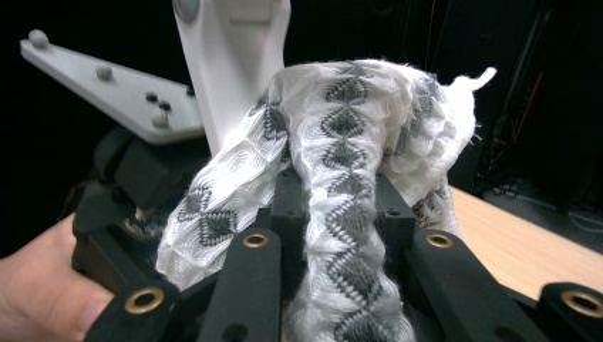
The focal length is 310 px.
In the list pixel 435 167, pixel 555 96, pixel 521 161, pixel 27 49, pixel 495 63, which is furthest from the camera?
pixel 521 161

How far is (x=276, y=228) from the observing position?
2.86 inches

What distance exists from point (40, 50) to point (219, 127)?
9.0 centimetres

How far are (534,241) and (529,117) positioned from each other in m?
1.750

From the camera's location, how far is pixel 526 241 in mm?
452

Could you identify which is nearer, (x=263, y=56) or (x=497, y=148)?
(x=263, y=56)

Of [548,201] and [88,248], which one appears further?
[548,201]

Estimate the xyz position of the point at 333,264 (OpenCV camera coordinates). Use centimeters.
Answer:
(0.7, 2.0, 6.5)

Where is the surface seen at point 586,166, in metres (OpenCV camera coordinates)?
(1.409, -0.023, 1.515)

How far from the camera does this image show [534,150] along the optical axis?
179.8cm

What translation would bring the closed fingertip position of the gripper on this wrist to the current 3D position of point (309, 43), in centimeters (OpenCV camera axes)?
(2.6, -54.5, 119.7)

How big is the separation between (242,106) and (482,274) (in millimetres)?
71

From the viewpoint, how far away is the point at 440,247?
2.73 inches

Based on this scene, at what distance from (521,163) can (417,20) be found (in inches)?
44.71

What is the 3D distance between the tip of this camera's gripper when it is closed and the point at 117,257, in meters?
0.086

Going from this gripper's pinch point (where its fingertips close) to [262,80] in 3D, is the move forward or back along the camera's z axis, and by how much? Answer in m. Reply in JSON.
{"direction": "back", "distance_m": 0.021}

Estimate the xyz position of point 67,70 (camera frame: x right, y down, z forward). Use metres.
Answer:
(-0.088, -0.038, 0.115)

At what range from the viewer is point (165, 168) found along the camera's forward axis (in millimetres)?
117

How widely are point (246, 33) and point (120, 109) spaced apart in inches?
2.06

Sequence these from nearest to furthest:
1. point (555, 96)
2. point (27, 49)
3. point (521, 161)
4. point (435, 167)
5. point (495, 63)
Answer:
point (435, 167) < point (27, 49) < point (495, 63) < point (555, 96) < point (521, 161)

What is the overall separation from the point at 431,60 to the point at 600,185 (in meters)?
1.178

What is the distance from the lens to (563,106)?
1.621 meters

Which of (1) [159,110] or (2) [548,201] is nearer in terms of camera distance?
(1) [159,110]

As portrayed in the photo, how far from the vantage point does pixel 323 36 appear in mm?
1341

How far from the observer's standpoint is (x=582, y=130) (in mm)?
1532

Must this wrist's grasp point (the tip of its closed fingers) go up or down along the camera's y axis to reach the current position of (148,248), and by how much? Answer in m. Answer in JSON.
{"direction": "down", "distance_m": 0.028}

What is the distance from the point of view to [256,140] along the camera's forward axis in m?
0.088
